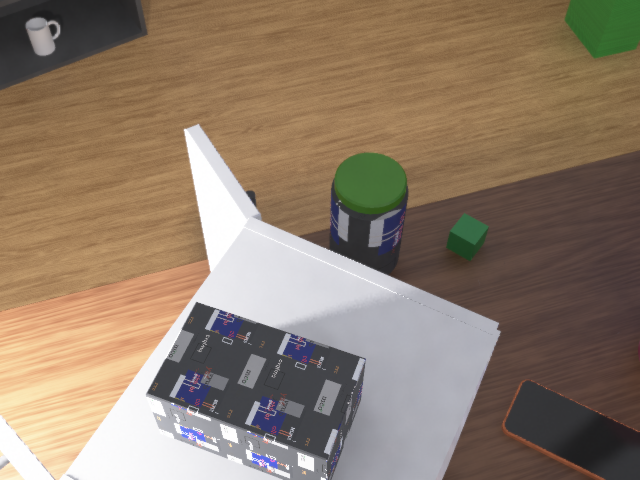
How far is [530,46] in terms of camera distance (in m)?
2.605

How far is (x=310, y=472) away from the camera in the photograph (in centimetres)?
48.8

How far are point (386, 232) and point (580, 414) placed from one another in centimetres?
28.2

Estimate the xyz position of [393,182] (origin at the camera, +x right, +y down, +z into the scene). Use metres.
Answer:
(0.079, -0.061, 0.844)

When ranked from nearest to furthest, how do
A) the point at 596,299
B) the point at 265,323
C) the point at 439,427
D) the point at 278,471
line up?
the point at 278,471, the point at 439,427, the point at 265,323, the point at 596,299

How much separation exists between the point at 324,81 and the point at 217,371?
2089mm

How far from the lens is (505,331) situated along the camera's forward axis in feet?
2.971

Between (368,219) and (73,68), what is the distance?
195.5cm

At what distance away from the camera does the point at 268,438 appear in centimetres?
46.9

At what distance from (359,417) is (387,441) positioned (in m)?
0.025

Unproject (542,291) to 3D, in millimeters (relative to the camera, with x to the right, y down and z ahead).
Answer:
(264, 61, 938)

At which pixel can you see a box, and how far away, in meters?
[257, 395], 0.485 meters

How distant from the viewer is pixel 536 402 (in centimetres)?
84.6

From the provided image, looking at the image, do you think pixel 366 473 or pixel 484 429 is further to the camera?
pixel 484 429

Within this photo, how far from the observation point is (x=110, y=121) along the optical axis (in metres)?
2.389

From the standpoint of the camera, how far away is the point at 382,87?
2.485m

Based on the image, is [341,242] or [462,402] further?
[341,242]

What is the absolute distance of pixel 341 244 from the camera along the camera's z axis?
895mm
